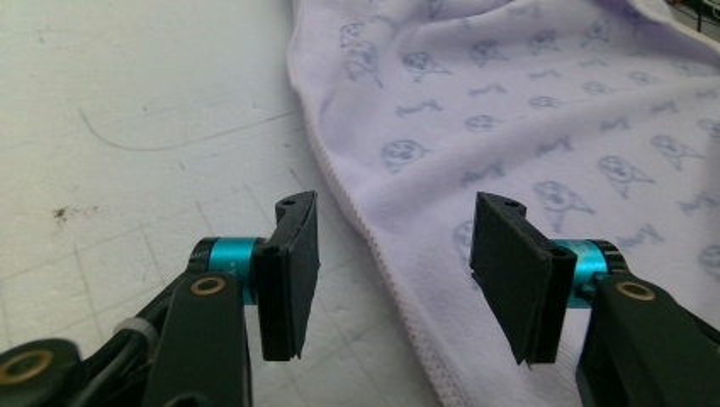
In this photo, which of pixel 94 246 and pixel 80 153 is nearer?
pixel 94 246

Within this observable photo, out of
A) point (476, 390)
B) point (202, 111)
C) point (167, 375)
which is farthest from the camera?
point (202, 111)

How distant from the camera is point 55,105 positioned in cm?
15.4

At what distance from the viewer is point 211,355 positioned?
0.054 meters

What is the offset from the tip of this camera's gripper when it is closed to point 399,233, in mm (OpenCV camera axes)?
(4, 3, 15)

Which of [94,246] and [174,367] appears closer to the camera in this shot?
[174,367]

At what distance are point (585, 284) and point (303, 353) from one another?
7.9cm

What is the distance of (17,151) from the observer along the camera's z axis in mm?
137

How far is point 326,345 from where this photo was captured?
114 mm

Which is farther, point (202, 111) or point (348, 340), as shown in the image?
point (202, 111)

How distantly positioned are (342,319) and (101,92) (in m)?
0.147

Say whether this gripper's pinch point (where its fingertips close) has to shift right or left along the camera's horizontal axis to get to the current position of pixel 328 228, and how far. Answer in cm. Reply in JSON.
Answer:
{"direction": "left", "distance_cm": 2.1}

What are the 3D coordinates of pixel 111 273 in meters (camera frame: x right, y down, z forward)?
(-0.079, 0.022, 0.116)

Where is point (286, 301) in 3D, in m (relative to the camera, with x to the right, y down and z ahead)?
(-0.014, 0.019, 0.071)

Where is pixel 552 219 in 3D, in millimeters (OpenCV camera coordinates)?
(83, 7, 158)

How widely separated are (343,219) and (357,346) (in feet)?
0.146

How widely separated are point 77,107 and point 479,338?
18.4cm

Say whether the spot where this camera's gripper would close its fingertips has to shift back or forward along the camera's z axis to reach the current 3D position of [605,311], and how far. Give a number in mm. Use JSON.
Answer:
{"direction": "back", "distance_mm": 50}

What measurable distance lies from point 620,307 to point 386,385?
7.1 centimetres

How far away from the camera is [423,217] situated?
13.5cm

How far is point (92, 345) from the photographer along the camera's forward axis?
10.3cm

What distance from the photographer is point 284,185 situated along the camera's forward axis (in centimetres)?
14.9

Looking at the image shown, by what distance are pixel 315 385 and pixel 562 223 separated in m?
0.120

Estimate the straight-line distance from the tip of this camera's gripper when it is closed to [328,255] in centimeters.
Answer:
3.1

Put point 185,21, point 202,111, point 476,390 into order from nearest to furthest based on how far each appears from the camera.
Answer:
point 476,390, point 202,111, point 185,21

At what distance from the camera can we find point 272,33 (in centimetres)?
21.7

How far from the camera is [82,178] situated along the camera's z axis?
5.31 inches
